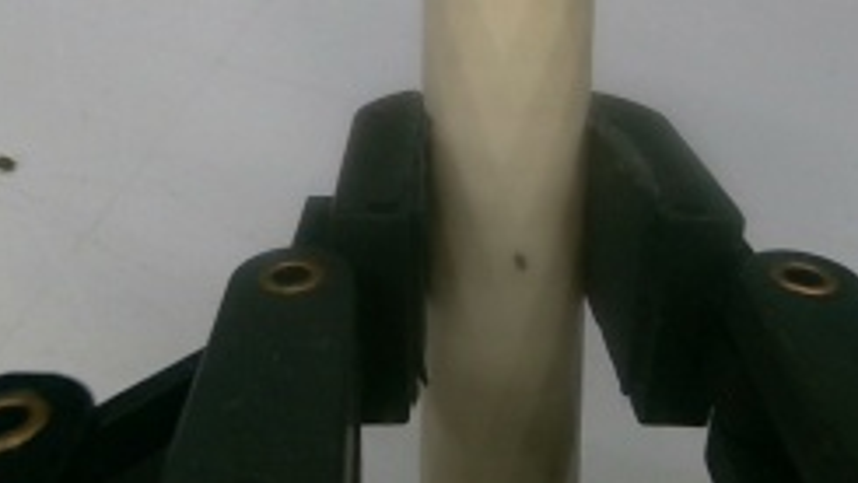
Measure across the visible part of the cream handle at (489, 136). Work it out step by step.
Actual size ≈ 1.8 cm
Opposite edges: (434, 136), (584, 136)
Apparent size = 584 − 434 = 150 px
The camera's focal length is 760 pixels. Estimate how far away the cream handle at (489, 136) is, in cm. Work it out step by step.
Distance from the camera = focal length × actual size / apparent size = 760 × 1.8 / 150 = 9.1 cm
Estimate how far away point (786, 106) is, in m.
0.24
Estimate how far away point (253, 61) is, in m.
0.25
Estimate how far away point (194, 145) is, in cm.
22.7
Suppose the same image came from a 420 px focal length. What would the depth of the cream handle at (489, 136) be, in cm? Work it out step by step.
Distance from the camera = focal length × actual size / apparent size = 420 × 1.8 / 150 = 5.0 cm
